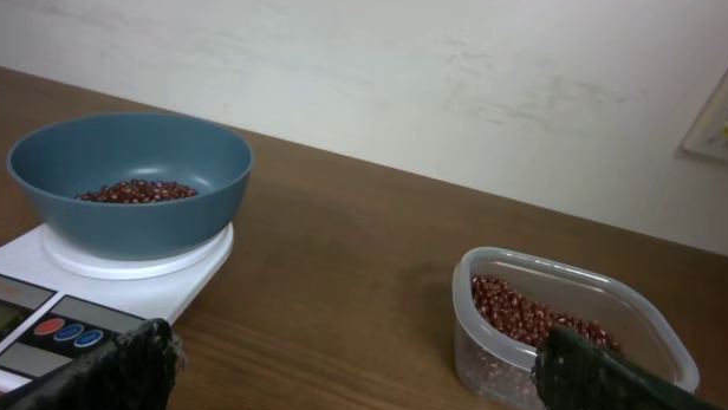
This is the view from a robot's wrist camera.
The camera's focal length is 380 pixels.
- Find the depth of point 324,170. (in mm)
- Around 578 mm.
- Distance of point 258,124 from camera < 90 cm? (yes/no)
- yes
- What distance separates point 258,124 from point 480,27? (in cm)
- Roughly 38 cm.
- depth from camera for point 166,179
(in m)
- That's 0.38 m.
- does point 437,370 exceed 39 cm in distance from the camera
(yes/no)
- no
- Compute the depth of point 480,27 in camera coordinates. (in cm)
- 52 cm, roughly.
